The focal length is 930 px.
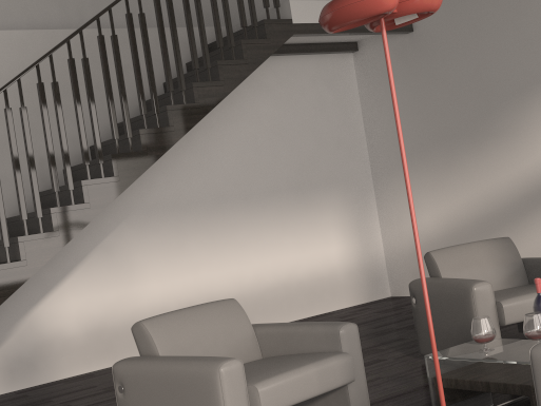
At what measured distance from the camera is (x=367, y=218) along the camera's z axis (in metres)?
10.0

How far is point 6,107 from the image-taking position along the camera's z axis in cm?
695

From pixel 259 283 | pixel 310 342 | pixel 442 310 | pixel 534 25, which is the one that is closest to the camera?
pixel 310 342

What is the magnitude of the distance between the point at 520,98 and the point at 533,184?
2.55 ft

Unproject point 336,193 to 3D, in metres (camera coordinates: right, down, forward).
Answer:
(0.70, -0.10, 9.84)

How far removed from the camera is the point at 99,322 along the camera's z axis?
8.25 m

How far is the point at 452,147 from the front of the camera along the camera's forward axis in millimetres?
9076

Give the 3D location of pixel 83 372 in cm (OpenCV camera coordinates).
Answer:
(-160, 145, 813)

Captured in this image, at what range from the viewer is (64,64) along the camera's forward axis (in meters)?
8.28

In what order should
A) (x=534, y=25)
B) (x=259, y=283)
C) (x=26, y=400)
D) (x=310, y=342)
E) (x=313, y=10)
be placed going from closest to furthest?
(x=310, y=342), (x=26, y=400), (x=534, y=25), (x=313, y=10), (x=259, y=283)

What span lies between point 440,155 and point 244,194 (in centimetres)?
199

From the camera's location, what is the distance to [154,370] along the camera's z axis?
440cm

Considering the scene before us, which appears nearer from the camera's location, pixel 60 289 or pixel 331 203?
pixel 60 289

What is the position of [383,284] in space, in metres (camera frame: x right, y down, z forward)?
(1.22, 0.88, 10.08)

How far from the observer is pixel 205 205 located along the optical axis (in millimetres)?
8939

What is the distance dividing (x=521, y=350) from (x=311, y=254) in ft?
17.8

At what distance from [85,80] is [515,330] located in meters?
3.77

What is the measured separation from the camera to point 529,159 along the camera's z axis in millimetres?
8318

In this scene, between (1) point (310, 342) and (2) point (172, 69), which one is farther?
(2) point (172, 69)

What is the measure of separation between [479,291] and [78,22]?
5607 mm

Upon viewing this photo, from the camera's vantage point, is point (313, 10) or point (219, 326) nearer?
point (219, 326)

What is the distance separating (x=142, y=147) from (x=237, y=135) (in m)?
1.84

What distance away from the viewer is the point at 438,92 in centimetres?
915
